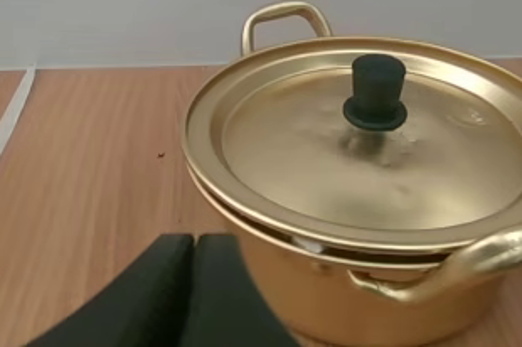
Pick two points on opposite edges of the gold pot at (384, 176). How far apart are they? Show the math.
Physical size ≈ 18.7 cm
Edge pixels: (270, 7), (486, 309)
Size in the image = √((486 - 270)² + (309 - 7)²) = 371 px
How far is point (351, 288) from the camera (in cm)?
23.6
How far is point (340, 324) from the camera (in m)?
0.257
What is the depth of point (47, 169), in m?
0.384
